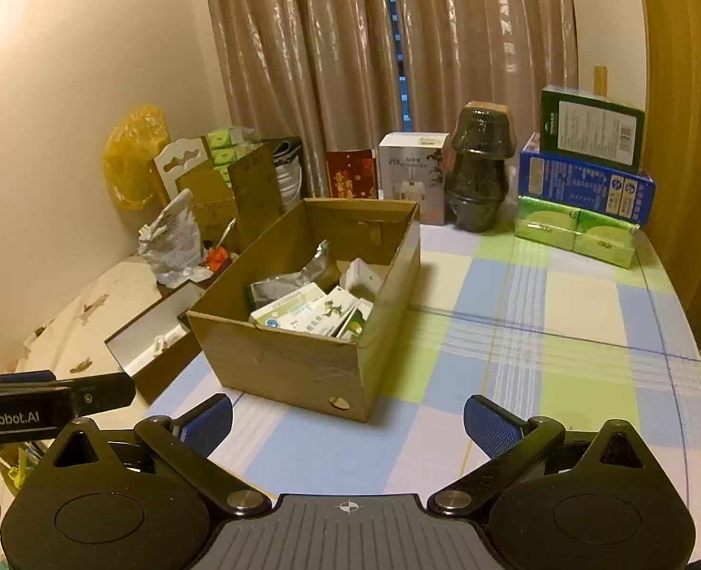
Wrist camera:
<question>Guess how far the spot at (79, 156) is from the lens. Roughly is fine. Tell me briefly.</question>
<answer>It's 119 centimetres away.</answer>
<question>What depth would a depth sensor at the camera report for the checked tablecloth at pixel (563, 326)? Roughly is fine. Tell me briefly.</question>
<answer>Estimated at 47 centimetres.</answer>
<question>Need the farther of the spot at (545, 239) and the spot at (333, 484) from the camera. Tell me briefly.</question>
<answer>The spot at (545, 239) lies farther out.</answer>
